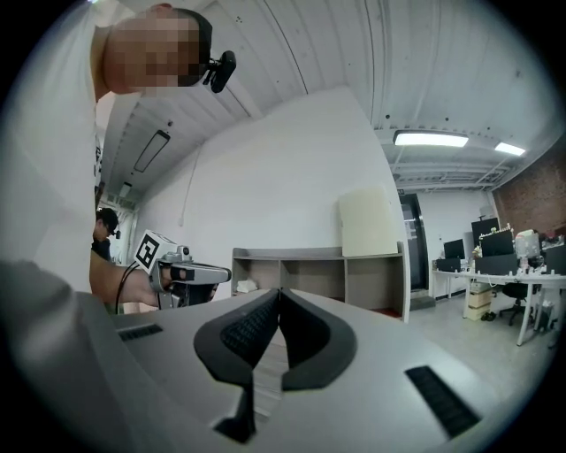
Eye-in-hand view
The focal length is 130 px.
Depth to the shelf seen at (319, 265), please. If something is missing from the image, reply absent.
~70.0 centimetres.
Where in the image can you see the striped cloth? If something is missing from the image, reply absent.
absent
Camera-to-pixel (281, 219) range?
~84.8 centimetres.
